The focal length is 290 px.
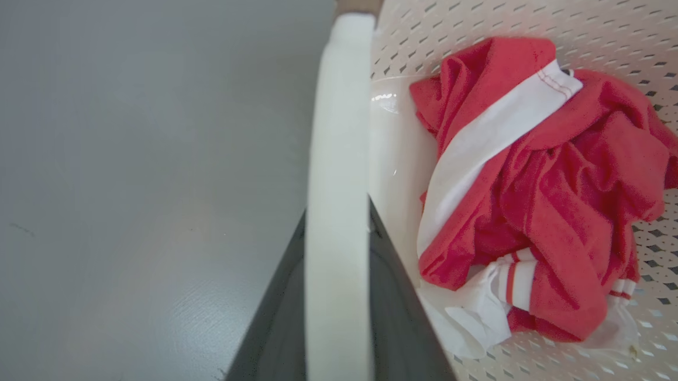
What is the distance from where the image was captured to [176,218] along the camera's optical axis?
0.610ft

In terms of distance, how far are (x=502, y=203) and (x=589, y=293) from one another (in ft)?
0.20

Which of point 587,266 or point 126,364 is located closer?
point 587,266

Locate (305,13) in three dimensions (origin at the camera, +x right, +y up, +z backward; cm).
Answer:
(-2.3, 12.3, -19.2)

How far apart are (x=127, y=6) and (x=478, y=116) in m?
0.22

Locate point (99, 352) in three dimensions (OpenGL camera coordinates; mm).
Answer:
(-161, -110, -183)

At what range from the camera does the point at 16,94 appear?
15.3cm

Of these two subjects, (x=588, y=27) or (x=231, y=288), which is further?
(x=231, y=288)

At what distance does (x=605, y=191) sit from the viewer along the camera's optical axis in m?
0.15

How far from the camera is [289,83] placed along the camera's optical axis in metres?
0.20

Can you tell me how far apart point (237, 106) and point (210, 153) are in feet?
0.12

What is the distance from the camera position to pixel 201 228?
191 millimetres

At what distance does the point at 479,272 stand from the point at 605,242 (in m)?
0.07

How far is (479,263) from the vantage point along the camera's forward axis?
0.18 metres

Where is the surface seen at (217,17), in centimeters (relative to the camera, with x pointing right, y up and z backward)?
(-7.9, 11.3, -17.8)

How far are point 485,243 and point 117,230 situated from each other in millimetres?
229

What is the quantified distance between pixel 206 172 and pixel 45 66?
0.370 feet

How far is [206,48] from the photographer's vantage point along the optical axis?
0.586 ft

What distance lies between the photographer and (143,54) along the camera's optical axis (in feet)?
0.56

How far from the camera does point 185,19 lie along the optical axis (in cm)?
17.3

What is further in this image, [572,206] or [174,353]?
[174,353]
